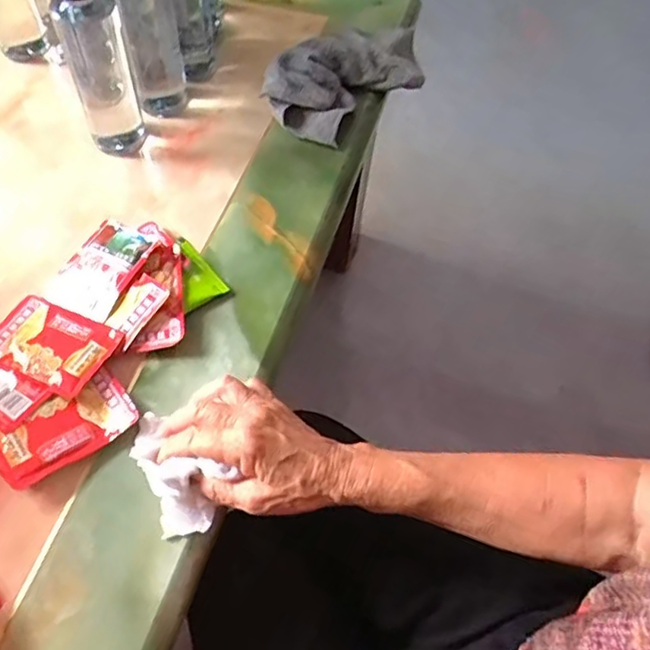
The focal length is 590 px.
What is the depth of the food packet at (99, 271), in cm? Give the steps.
Endpoints: (129, 226), (71, 311)
True size ~ 8.8 cm
Size in pixels = sqrt((129 - 71)**2 + (311 - 226)**2) = 103 px
Distance = focal length * true size / size in pixels = 590 * 8.8 / 103 = 50.4 cm
